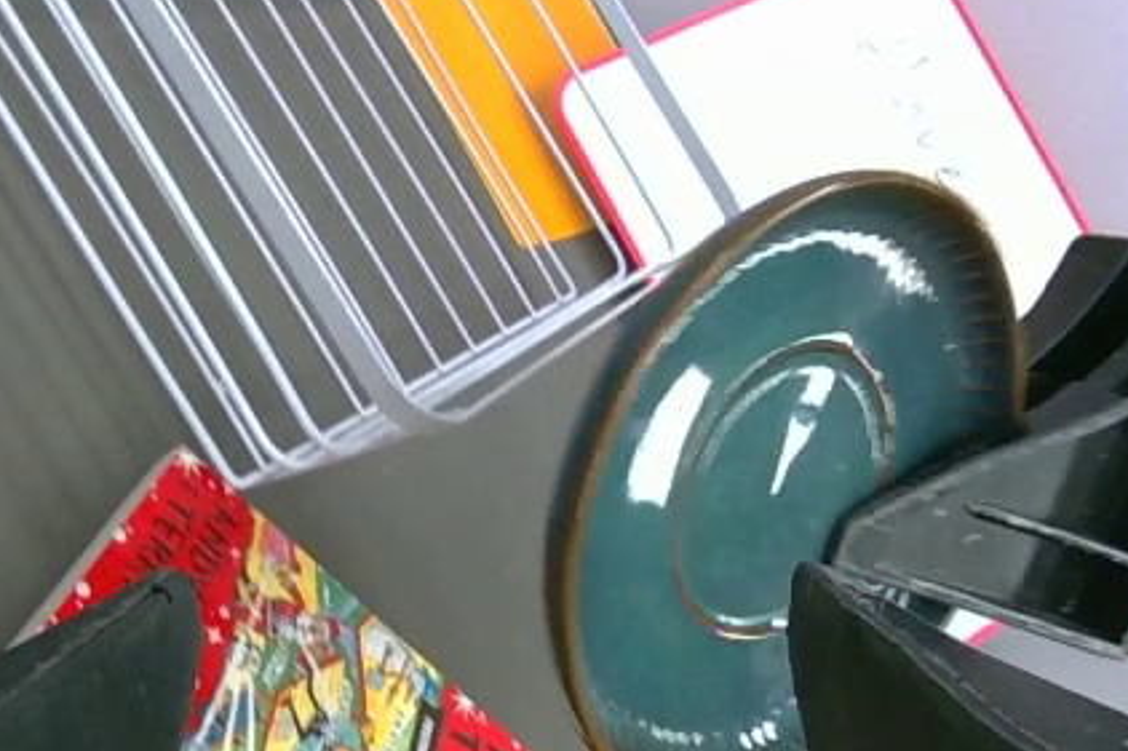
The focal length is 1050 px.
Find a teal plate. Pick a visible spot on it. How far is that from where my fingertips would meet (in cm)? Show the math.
Where the fingertips would meet: pixel (488, 591), depth: about 14.9 cm
Teal plate: pixel (827, 348), depth: about 22.4 cm
Ahead = object depth - fingertip depth = 22.4 - 14.9 = 7.5 cm
Right of the fingertips: about 7.3 cm
Down from the fingertips: about -4.2 cm
Total distance = sqrt(ahead^2 + right^2 + down^2) = sqrt(7.5^2 + 7.3^2 + (-4.2)^2) = 11.3 cm
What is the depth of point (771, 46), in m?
0.658
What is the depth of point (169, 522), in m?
0.325
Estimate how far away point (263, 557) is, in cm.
34.7
